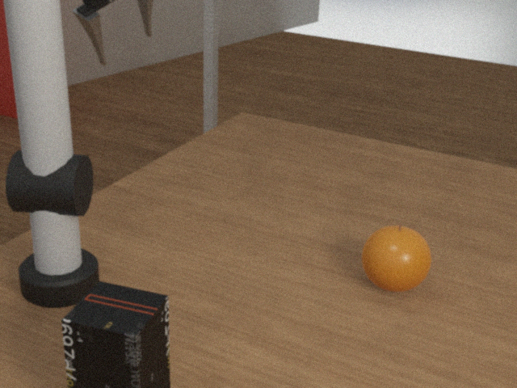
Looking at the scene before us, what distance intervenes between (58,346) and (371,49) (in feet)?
14.80

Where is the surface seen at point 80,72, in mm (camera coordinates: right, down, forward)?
(-989, -675, 4102)

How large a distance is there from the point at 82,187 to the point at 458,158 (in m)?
0.74

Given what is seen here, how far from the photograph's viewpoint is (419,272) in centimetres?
87.2

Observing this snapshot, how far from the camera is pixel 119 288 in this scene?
677 mm

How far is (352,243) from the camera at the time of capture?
3.332 ft

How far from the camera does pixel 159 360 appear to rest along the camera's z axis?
0.67 meters

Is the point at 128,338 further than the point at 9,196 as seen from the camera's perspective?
No

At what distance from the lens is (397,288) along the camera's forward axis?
88.3 centimetres

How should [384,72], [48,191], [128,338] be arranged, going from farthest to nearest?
[384,72] > [48,191] > [128,338]

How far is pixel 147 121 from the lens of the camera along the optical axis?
357.6 centimetres

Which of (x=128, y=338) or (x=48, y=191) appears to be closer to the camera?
(x=128, y=338)

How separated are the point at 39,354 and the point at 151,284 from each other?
0.17 metres

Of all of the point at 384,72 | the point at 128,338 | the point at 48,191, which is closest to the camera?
the point at 128,338

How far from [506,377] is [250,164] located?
61.2cm

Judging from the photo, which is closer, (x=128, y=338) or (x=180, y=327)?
(x=128, y=338)

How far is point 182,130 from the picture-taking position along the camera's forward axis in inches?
137.06

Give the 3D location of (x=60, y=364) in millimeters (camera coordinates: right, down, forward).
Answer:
(-203, 176, 759)

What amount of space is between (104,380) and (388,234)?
0.39m

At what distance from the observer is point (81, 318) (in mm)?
631

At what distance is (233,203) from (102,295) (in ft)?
1.55

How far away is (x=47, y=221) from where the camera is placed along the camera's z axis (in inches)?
32.31

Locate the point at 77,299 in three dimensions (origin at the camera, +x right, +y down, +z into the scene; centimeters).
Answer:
(-20.9, 12.2, 85.4)
